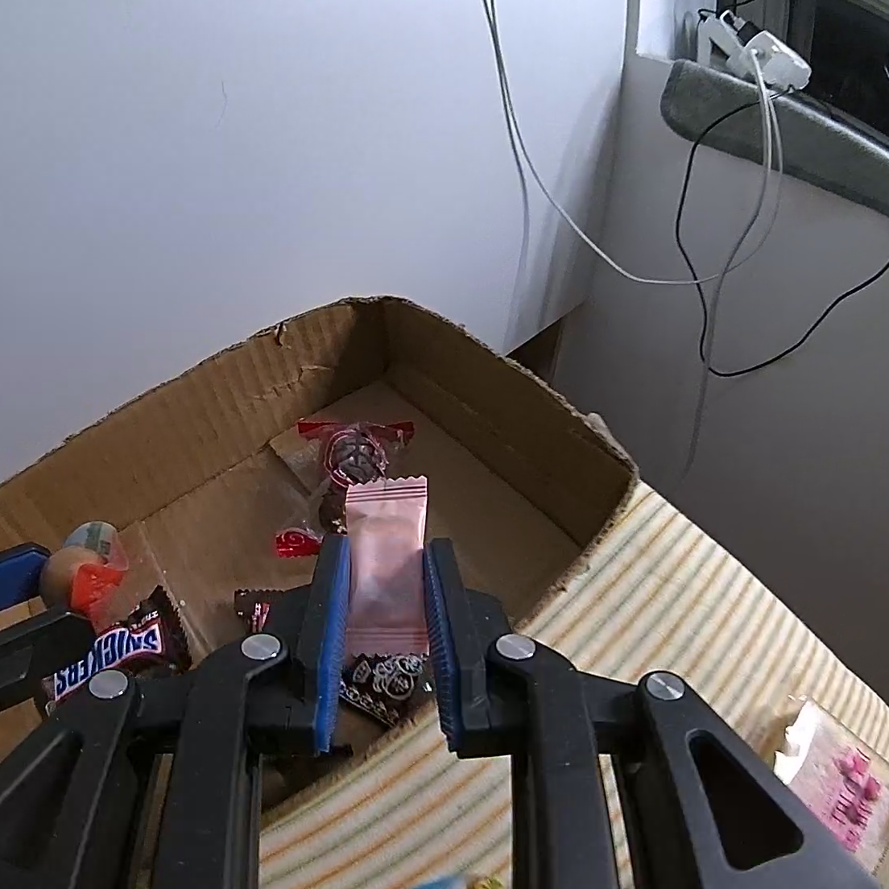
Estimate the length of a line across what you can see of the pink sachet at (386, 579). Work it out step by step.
True size ≈ 4.7 cm
Edges: (386, 479), (387, 655)
Apparent size = √((387 − 386)² + (655 − 479)²) = 176 px
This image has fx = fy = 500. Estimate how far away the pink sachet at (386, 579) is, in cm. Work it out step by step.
Depth = focal length × true size / apparent size = 500 × 4.7 / 176 = 13.4 cm
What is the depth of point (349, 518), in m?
0.13
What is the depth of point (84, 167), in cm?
16.6
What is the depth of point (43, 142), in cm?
14.6
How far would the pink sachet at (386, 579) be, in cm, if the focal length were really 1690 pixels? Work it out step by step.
Depth = focal length × true size / apparent size = 1690 × 4.7 / 176 = 45.1 cm
